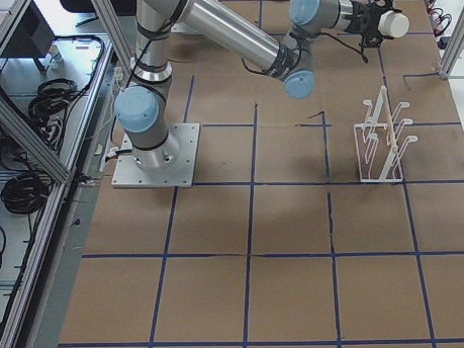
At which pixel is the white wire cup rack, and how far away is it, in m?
(377, 144), 1.081 m
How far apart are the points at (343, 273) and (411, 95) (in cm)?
73.6
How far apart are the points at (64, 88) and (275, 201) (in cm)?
188.8
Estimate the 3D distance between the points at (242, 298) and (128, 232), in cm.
39.6
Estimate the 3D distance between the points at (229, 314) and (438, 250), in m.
0.606
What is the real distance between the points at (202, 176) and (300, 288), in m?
0.478
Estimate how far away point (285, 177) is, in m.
1.190
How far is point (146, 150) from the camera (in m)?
1.137
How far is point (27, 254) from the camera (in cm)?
176.3
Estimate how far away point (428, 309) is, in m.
0.981
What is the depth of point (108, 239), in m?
1.087
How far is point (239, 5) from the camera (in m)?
1.638
